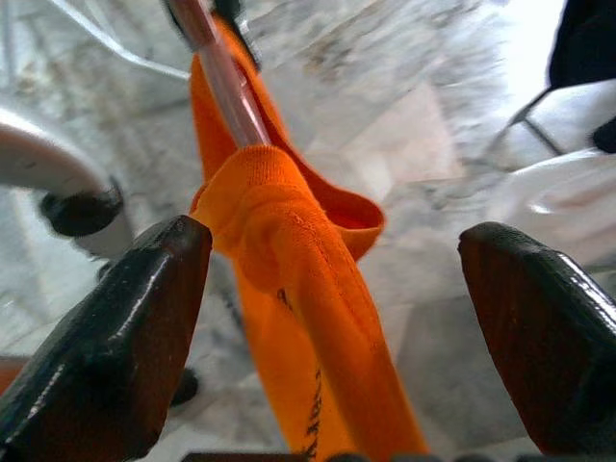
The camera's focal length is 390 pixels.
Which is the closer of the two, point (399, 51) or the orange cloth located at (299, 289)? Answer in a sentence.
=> Between point (399, 51) and the orange cloth located at (299, 289), the one more in the foreground is the orange cloth located at (299, 289).
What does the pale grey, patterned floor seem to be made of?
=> marble or marble-look tile
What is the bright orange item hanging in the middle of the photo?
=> a piece of cloth
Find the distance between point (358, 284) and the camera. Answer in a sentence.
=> The camera's distance to point (358, 284) comes out to 10.3 centimeters.
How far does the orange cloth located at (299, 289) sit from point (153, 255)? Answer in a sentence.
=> A string stretched from point (153, 255) to the orange cloth located at (299, 289) would measure 3.9 centimeters.
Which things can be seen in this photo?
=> An orange cloth, a thin bar, two dark gripper fingers, pale tube-like legs with black ends, and a marbled floor are in view.
